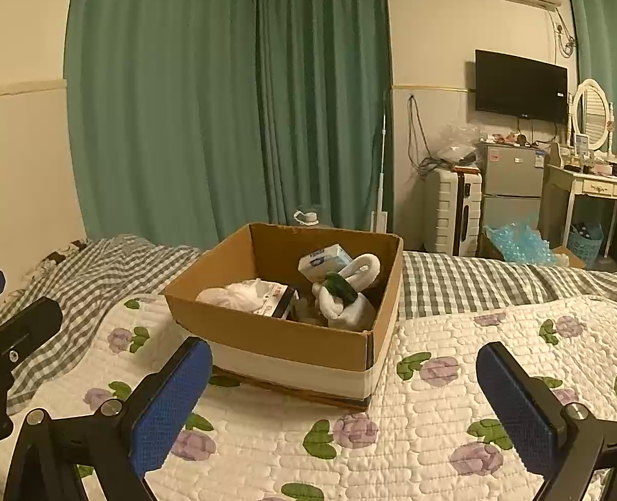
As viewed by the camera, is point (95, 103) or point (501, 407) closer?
point (501, 407)

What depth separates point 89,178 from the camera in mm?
805

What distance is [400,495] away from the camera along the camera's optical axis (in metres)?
0.201

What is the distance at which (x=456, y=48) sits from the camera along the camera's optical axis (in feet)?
5.336

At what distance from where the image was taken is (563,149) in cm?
153.4

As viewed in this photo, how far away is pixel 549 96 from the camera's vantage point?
150.0cm

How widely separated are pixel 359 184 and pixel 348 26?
1165 mm

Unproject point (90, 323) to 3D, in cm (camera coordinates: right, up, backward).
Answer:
(-34.0, -11.0, -39.7)

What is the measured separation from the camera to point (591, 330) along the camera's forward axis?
0.279m

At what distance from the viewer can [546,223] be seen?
66.85 inches

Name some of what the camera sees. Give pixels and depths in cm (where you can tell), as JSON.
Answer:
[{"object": "small fridge", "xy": [511, 191], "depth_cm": 154.2}, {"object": "tissue pack", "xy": [322, 259], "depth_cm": 33.8}, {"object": "grey checked blanket", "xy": [552, 280], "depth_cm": 42.2}, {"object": "dressing table", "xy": [598, 191], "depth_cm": 132.4}, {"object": "white crumpled cloth", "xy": [237, 291], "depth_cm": 34.9}, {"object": "dark green band", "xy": [345, 286]}]

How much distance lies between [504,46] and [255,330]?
2330 millimetres

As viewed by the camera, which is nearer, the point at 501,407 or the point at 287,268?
the point at 501,407

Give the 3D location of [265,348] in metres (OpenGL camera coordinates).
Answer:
(-0.040, -0.089, -0.280)

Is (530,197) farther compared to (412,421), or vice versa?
(530,197)

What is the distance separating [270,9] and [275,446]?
2.464m

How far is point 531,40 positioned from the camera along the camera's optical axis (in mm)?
1427

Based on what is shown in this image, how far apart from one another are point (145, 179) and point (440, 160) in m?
1.635
